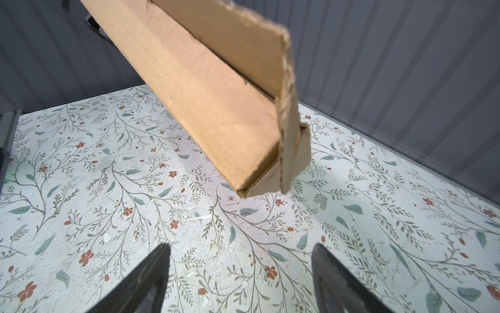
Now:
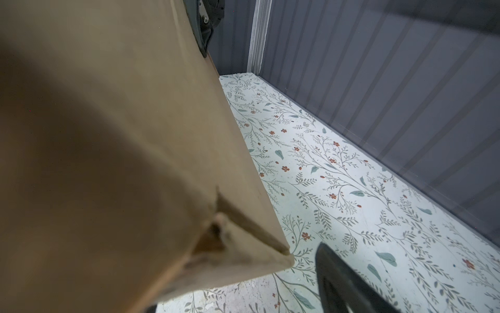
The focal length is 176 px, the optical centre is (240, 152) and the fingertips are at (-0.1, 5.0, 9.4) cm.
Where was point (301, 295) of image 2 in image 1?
[275, 252]
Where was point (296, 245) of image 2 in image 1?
[270, 211]
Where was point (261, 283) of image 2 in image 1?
[237, 248]
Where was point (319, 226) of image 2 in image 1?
[292, 192]
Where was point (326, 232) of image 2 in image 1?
[297, 196]
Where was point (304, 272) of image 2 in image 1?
[277, 233]
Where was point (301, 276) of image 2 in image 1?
[274, 236]
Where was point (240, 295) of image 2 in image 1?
[219, 260]
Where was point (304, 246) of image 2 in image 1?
[277, 211]
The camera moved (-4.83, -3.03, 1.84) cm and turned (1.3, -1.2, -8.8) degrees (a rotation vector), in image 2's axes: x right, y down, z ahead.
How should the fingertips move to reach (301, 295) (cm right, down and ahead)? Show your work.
Same point in image 1: (275, 252)
Lens distortion: small
Without the rotation = (275, 252) rotated by (-1.3, 1.2, 8.8) degrees = (263, 262)
Disparity in x = 263 - 301 = -38 px
Pixels from centre = 263 - 240 = 23 px
Depth = (focal length * move right - pixels from centre * move ahead) / disparity = (176 * (-4.83) - 23 * 1.84) / (-38) = (-850.08 - 42.32) / (-38) = -892.4 / (-38) = 23.5 cm
Right of the camera ≈ 8.2 cm
Down from the camera ≈ 18.0 cm
From the fingertips = (right, down, depth) - fingertips = (8.2, 18.0, 23.5) - (-0.1, 5.0, 9.4) = (8.3, 13.0, 14.1) cm
Between the fingers? no
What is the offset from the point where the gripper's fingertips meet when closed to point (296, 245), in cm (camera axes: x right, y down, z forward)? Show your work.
Same point in image 1: (270, 211)
Lens distortion: small
Without the rotation = (270, 211) rotated by (-1.3, 1.2, 8.8) degrees = (264, 220)
Disparity in x = 264 - 296 = -32 px
Pixels from centre = 264 - 240 = 24 px
Depth = (focal length * move right - pixels from centre * move ahead) / disparity = (176 * (-4.83) - 24 * 1.84) / (-32) = (-850.08 - 44.16) / (-32) = -894.24 / (-32) = 27.9 cm
Right of the camera ≈ 8.9 cm
Down from the camera ≈ 13.9 cm
From the fingertips = (right, down, depth) - fingertips = (8.9, 13.9, 27.9) - (-0.1, 5.0, 9.4) = (9.0, 8.9, 18.5) cm
Between the fingers? no
